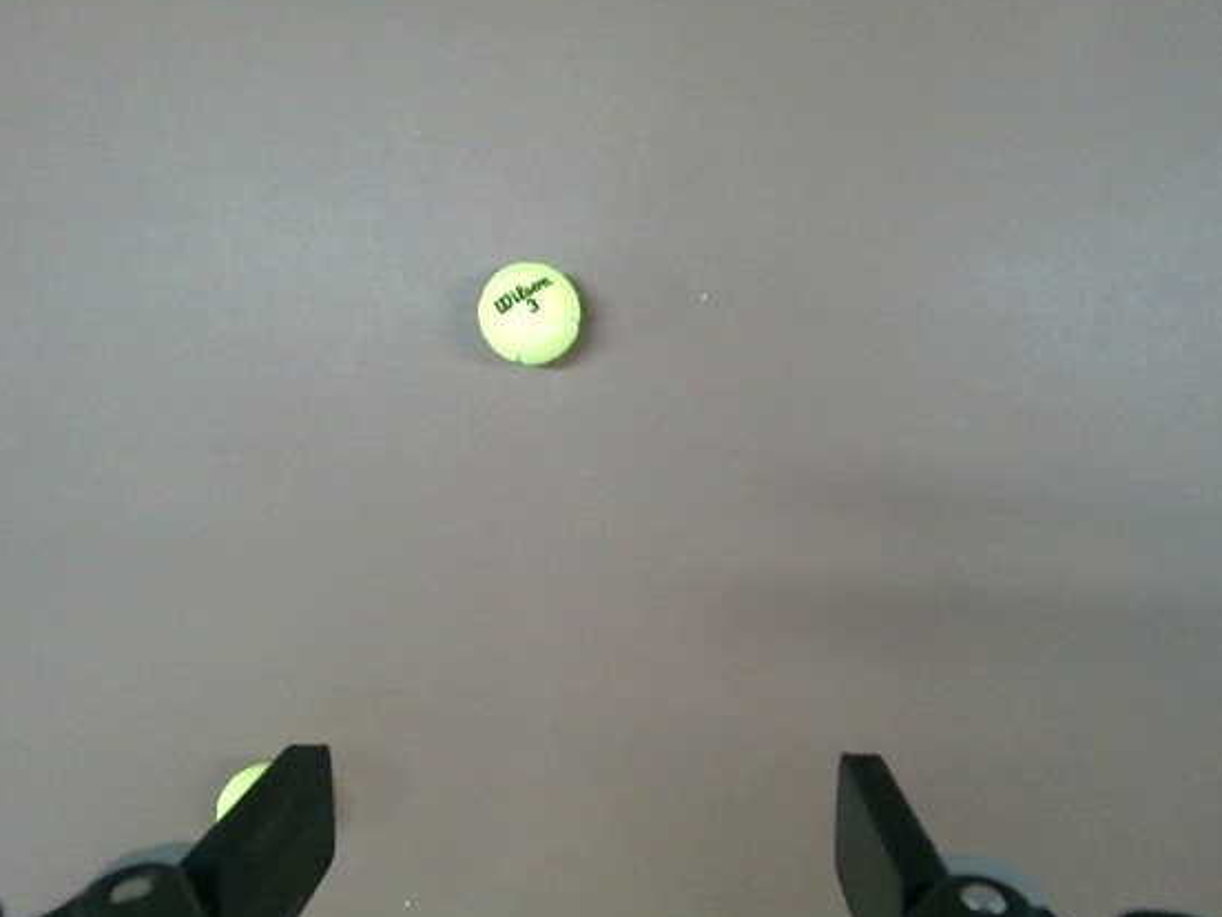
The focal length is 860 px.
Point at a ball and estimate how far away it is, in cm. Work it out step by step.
Position in the image: (527, 311)
Opposite edges: (493, 276), (565, 348)
Apparent span = √((565 - 493)² + (348 - 276)²) = 102 px
True span ≈ 6.6 cm
Depth = focal length × true span / apparent span = 860 × 6.6 / 102 = 55.6 cm
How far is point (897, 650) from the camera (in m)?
0.649
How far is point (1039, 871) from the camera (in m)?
0.671
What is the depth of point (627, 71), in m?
0.594
